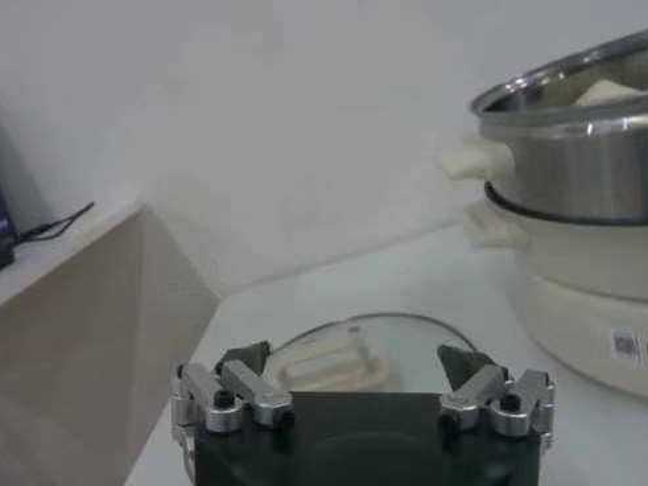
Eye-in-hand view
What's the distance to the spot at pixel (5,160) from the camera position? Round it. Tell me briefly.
Around 0.71 m.

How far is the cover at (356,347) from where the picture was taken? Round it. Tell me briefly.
About 0.40 m from the camera.

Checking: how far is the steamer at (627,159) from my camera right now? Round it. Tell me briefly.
Maybe 0.24 m.

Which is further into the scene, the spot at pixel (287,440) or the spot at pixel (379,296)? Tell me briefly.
My answer is the spot at pixel (379,296).

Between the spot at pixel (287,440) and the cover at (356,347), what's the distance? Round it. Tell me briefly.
0.26 m or so.

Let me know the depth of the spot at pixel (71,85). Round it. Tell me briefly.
Maybe 0.66 m.

